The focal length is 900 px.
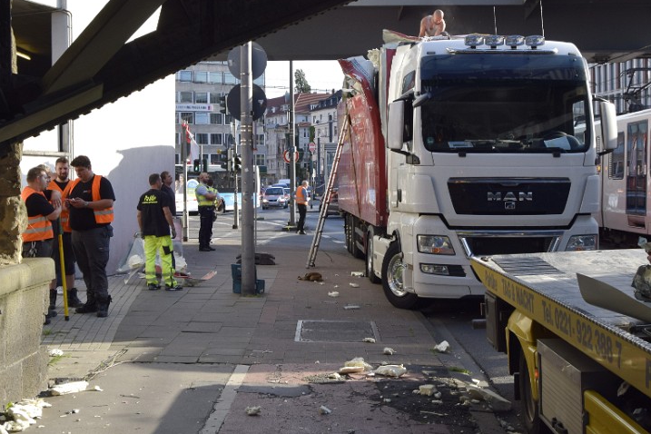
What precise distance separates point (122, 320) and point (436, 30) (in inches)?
245

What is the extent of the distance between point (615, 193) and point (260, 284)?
10.2 metres

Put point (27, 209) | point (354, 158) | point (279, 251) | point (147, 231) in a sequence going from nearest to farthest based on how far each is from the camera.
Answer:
point (27, 209) → point (147, 231) → point (354, 158) → point (279, 251)

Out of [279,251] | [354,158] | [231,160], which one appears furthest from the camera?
[231,160]

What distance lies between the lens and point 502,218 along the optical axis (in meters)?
10.2

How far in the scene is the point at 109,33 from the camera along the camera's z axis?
483cm

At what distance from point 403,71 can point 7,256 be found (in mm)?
5849

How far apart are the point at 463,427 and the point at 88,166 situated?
6.48m

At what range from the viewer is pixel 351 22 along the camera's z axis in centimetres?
2328

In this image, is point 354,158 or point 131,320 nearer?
point 131,320

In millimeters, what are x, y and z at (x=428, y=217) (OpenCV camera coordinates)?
(1174, 4, 10279)

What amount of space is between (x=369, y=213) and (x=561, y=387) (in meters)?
8.87

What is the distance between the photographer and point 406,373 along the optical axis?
7.50 meters

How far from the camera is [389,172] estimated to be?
38.5ft

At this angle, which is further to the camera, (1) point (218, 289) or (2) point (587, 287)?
(1) point (218, 289)

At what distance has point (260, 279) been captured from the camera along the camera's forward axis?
14.2 m

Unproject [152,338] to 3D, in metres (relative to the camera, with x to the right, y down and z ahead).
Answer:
(-1.74, 1.22, 9.14)

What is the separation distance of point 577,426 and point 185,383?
3.60 m

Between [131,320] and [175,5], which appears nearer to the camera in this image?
[175,5]

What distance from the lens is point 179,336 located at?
9239 millimetres

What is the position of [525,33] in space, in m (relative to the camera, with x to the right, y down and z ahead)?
(5.21, -4.80, 23.24)

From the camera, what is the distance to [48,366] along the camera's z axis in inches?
298

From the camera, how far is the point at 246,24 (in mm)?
5459
